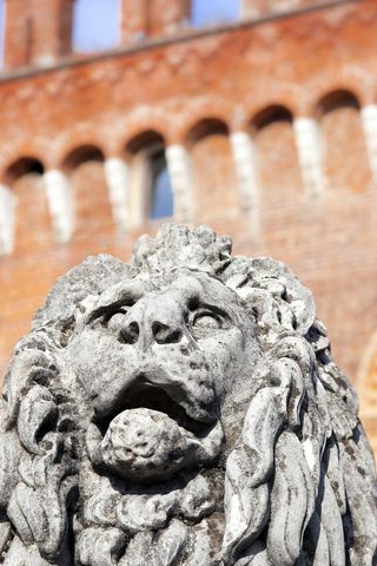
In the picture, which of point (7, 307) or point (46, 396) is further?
point (7, 307)

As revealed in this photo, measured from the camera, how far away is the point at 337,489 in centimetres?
388

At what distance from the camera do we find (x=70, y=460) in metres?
3.85

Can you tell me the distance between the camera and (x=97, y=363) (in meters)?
3.85

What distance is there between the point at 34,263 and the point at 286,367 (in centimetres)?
1565

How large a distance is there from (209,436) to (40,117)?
1601 cm

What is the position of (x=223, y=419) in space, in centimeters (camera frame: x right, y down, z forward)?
(7, 26, 385)

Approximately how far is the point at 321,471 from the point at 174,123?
15.2 metres

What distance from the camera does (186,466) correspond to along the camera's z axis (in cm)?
379

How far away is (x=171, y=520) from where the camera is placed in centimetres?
377

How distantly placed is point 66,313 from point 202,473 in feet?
1.57

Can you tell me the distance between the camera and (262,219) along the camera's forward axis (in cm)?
1845

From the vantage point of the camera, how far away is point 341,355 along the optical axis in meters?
17.3

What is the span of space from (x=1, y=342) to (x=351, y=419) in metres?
15.1

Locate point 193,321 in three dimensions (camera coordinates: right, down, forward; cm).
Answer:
(1, 8, 395)

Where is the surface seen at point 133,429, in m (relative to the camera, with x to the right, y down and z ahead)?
(-0.10, 0.27, 3.75)

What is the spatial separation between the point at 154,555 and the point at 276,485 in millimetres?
261

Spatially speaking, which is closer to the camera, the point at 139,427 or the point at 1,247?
the point at 139,427

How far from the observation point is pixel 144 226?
19090 millimetres

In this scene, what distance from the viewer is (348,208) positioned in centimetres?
1807

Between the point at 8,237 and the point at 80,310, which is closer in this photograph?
the point at 80,310
